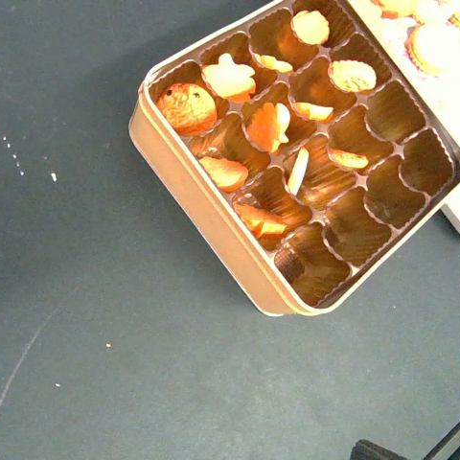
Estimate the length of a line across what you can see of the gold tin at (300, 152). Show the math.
Actual span ~ 18.0 cm
Endpoints: (211, 34), (383, 261)
Span in the image = sqrt((383 - 211)**2 + (261 - 34)**2) = 285 px
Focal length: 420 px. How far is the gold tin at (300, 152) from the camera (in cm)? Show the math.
Depth = focal length * actual span / span in the image = 420 * 18.0 / 285 = 26.5 cm
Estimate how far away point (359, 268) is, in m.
0.26
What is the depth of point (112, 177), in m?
0.29
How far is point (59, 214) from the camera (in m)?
0.28
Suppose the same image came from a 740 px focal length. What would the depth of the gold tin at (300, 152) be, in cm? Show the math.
Depth = focal length * actual span / span in the image = 740 * 18.0 / 285 = 46.7 cm
